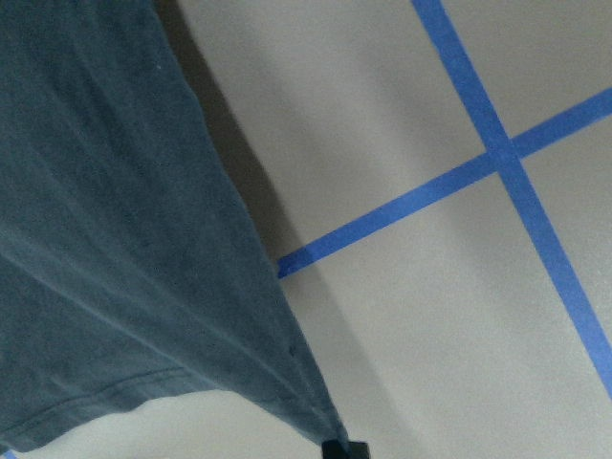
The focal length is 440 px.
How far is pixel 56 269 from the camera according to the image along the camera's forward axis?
0.224m

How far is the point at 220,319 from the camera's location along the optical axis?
0.205 m

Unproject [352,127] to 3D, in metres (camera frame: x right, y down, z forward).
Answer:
(0.020, -0.046, 0.201)

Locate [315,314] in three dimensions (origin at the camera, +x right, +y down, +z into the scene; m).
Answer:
(0.004, 0.045, 0.232)

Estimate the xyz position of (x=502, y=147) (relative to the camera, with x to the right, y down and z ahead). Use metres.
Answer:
(0.084, -0.034, 0.190)

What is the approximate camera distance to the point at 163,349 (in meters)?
0.221

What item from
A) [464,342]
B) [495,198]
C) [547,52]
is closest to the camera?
[547,52]

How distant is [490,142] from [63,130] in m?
0.191

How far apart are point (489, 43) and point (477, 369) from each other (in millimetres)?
152

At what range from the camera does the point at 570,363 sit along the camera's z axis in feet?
0.690

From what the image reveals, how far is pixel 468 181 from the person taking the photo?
19.6 centimetres

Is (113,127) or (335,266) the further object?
(335,266)

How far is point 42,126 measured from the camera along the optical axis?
0.671 ft

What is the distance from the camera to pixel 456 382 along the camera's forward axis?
22.6cm

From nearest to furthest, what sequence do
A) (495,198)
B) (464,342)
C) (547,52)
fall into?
1. (547,52)
2. (495,198)
3. (464,342)

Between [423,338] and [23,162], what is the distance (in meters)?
0.213

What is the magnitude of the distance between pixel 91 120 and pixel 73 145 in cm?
1.5

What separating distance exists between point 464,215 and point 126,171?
15.6cm

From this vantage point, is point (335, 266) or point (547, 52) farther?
point (335, 266)

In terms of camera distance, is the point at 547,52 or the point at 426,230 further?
the point at 426,230

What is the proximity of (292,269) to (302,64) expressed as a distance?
3.89 inches

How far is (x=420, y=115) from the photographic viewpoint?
0.633 ft

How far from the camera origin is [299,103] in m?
0.202
